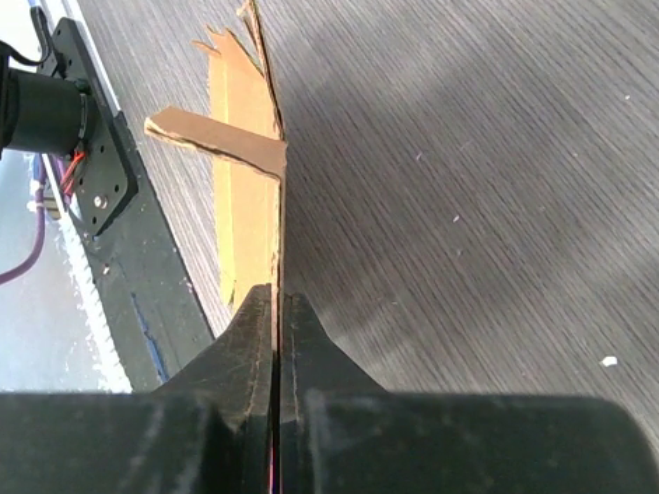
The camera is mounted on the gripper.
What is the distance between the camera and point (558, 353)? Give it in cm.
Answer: approximately 21.8cm
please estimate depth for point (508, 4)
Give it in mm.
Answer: approximately 230mm
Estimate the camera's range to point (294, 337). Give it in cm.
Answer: approximately 10.5cm
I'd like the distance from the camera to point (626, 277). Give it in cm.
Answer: approximately 20.4cm
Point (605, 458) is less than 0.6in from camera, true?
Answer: nope
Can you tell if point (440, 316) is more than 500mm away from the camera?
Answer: nope
